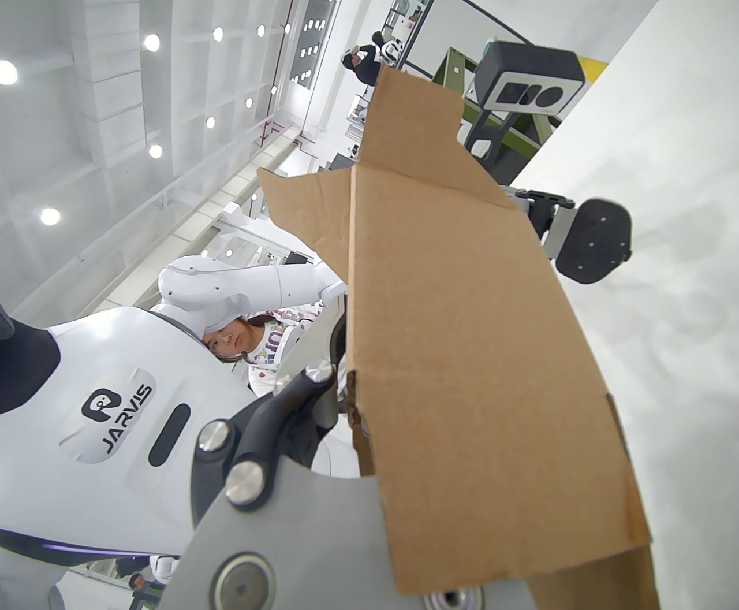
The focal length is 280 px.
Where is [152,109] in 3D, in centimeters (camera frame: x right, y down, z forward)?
(-334.0, -292.2, 421.1)

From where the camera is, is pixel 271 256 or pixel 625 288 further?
pixel 271 256

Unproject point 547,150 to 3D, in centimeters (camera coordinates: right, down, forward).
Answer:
(33.3, -24.7, 46.3)

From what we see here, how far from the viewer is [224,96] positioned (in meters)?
5.404

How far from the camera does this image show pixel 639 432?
0.216 metres

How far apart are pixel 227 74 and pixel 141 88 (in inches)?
75.20

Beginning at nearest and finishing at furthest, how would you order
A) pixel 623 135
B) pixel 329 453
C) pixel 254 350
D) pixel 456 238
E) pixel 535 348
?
pixel 535 348 → pixel 456 238 → pixel 623 135 → pixel 329 453 → pixel 254 350

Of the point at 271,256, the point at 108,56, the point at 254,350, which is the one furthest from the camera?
the point at 271,256

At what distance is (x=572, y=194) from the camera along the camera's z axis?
0.378 meters

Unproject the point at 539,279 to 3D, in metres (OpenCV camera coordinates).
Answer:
(0.052, -0.003, 0.076)

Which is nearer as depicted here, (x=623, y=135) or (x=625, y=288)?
(x=625, y=288)

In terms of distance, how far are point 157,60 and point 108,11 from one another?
90.5cm

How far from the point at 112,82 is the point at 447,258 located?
5.634m

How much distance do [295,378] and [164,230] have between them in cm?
647.0

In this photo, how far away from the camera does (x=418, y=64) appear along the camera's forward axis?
4.244 ft

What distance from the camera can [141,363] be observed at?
0.313m

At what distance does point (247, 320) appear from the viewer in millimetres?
991

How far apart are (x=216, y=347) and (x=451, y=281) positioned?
3.138 ft

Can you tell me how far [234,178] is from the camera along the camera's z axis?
250.37 inches

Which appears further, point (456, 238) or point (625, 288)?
point (625, 288)

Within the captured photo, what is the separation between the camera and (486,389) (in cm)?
5.9

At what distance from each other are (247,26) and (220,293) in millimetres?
7187

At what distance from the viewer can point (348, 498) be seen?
0.170 feet
